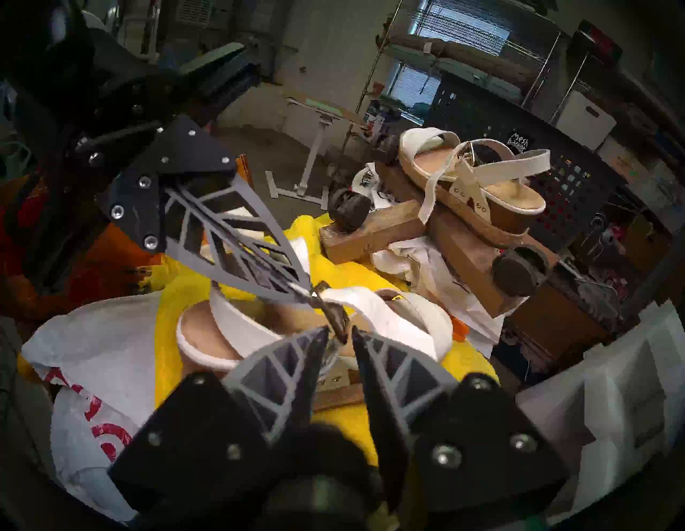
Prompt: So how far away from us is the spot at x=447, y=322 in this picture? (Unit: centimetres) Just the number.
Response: 24.7

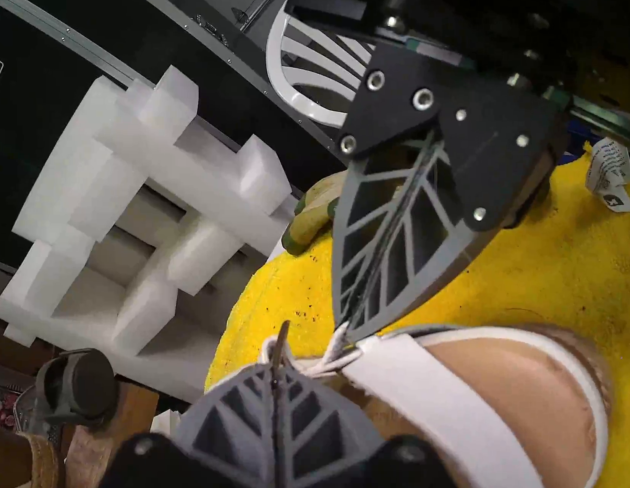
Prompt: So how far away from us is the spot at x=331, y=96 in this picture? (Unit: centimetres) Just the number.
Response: 105.5

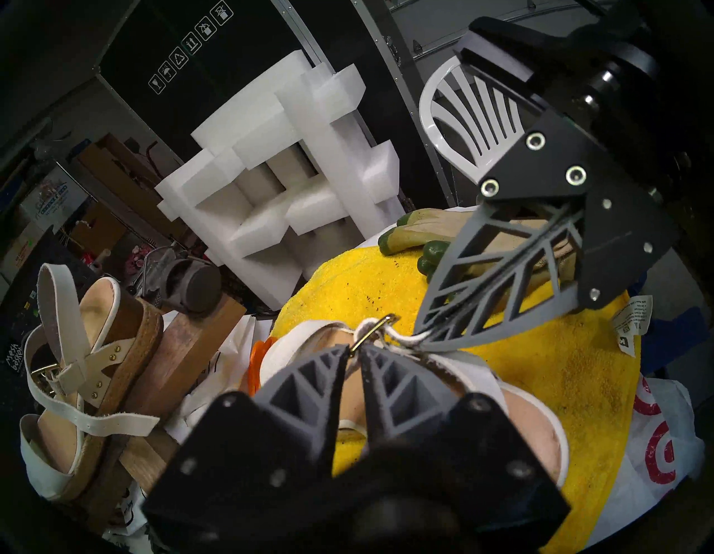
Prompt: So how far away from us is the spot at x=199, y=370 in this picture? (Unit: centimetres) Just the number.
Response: 24.8

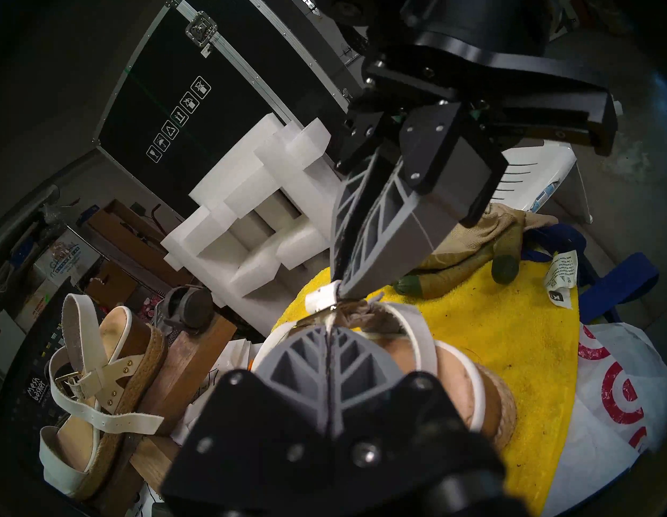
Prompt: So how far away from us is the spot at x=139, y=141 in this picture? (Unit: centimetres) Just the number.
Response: 106.6

